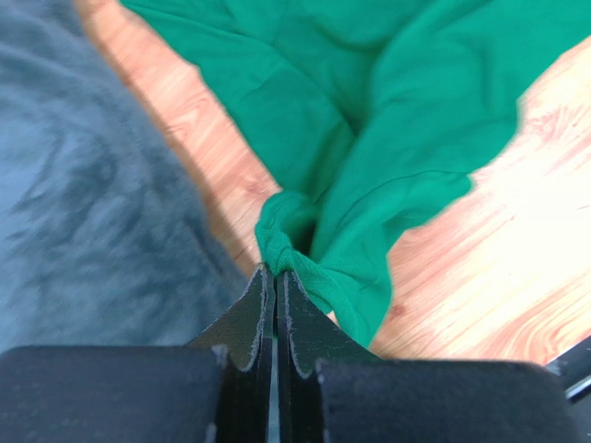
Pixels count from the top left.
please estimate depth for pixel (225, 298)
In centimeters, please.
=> 31.5
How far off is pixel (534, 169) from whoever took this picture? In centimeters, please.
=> 34.2
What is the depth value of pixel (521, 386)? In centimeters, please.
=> 3.2
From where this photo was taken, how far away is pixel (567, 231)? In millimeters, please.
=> 341
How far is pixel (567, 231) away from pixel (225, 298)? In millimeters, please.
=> 289
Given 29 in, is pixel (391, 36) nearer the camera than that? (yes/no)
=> yes
